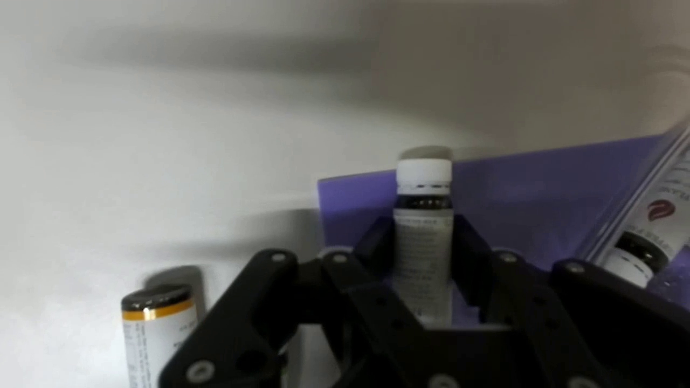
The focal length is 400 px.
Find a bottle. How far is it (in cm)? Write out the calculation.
Location: (422, 212)
Opposite edges: (395, 242), (451, 243)
Size in pixels = sqrt((451 - 395)^2 + (243 - 242)^2) = 56 px
Real size ≈ 2.2 cm
Depth = focal length * real size / size in pixels = 400 * 2.2 / 56 = 15.7 cm
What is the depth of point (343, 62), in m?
0.169
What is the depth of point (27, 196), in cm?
14.3
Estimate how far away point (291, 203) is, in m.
0.164
